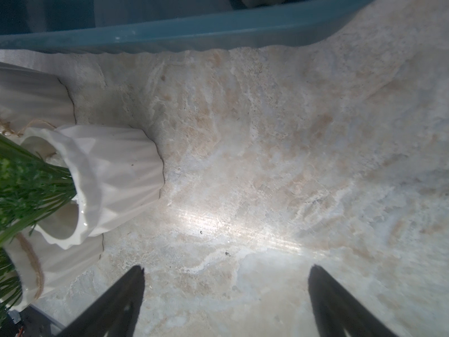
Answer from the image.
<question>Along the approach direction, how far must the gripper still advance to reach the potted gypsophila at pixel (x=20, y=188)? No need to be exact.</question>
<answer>I'd say 0.03 m.</answer>
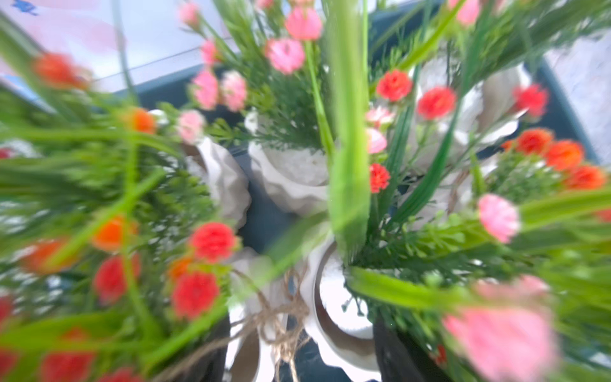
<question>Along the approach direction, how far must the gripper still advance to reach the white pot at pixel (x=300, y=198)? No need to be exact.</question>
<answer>I'd say 0.06 m.</answer>
